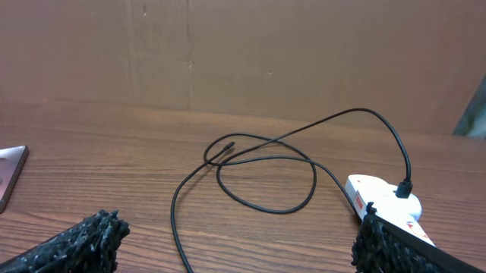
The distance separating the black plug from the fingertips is 278 millimeters.
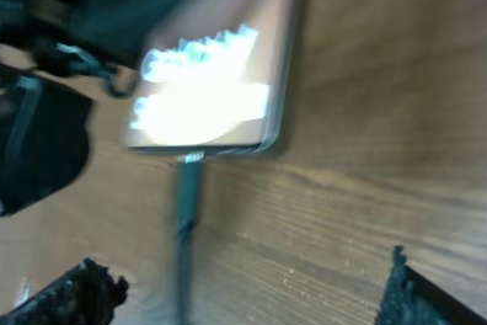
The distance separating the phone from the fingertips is 59 millimeters.
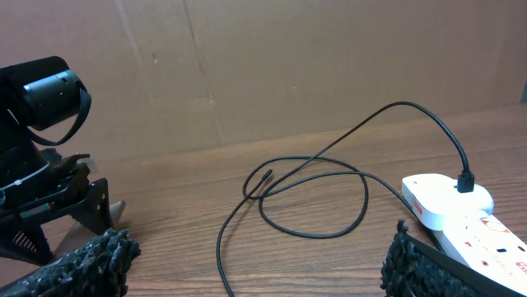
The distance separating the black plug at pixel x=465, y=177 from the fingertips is 284 millimeters.
